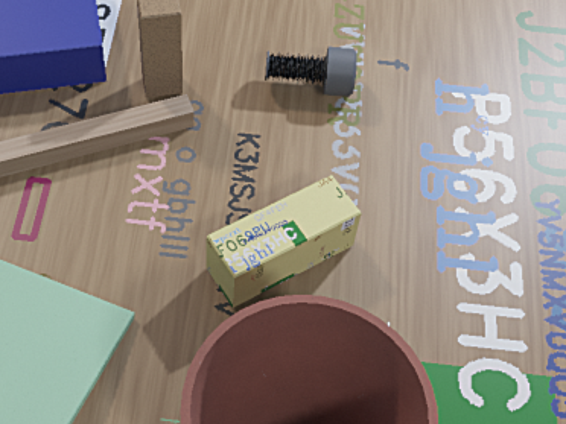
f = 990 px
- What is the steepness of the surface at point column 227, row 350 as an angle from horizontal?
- 83°
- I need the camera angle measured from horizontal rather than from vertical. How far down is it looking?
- 57°
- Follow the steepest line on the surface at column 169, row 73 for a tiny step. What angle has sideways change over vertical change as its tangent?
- 0°
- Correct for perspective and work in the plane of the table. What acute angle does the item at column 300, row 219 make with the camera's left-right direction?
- 32°
